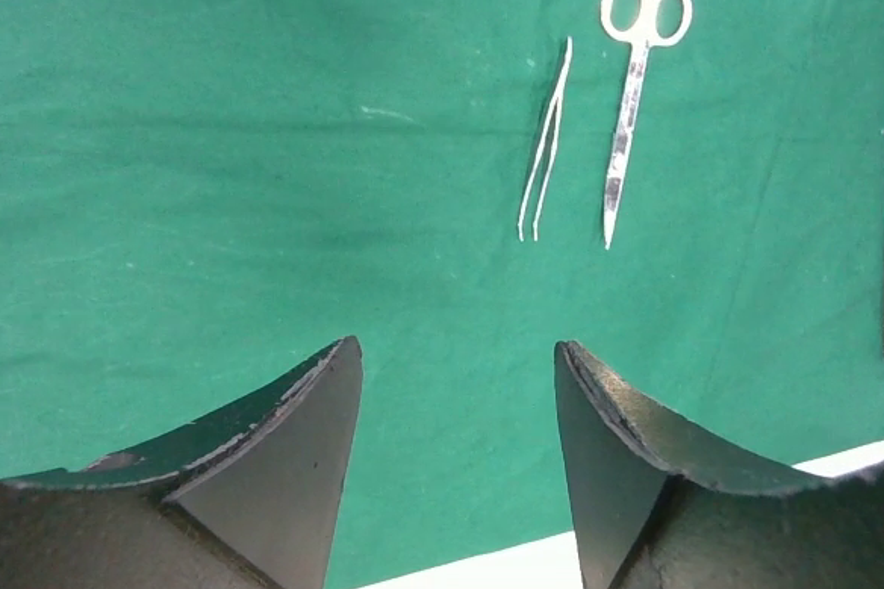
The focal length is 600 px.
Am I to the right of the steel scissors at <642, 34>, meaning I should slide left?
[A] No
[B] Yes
A
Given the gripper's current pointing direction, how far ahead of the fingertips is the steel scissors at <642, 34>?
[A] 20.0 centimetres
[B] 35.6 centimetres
A
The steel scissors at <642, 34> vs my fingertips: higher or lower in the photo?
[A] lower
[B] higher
B
